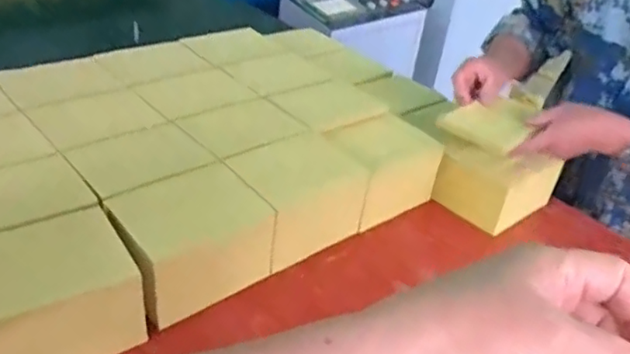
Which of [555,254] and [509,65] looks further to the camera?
[509,65]

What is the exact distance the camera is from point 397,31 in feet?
7.28

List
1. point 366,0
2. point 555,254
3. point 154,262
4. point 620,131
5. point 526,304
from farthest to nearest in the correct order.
point 366,0, point 620,131, point 154,262, point 555,254, point 526,304

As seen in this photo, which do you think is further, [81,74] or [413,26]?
[413,26]

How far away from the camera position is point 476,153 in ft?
2.94

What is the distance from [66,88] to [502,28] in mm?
779

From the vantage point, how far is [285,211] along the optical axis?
0.76 meters

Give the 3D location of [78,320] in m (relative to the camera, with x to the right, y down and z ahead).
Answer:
(-0.227, 0.137, 0.576)

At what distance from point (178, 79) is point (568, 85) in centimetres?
68.6

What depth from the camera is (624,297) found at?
272mm

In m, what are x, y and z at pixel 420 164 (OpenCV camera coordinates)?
(0.154, -0.018, 0.878)

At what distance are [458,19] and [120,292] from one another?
6.421 ft

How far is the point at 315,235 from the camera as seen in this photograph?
0.79 metres

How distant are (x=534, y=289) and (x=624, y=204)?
884mm

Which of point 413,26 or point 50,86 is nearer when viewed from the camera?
point 50,86

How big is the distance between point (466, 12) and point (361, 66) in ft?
4.24

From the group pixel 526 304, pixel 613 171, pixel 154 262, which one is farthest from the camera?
pixel 613 171

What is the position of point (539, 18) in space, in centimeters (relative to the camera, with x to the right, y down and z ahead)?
(41.5, -29.3, 110.9)

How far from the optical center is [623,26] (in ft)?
3.13

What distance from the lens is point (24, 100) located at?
850mm

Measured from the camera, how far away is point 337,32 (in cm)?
202.8

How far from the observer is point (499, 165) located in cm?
87.2

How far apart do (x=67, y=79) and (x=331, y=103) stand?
0.40 m
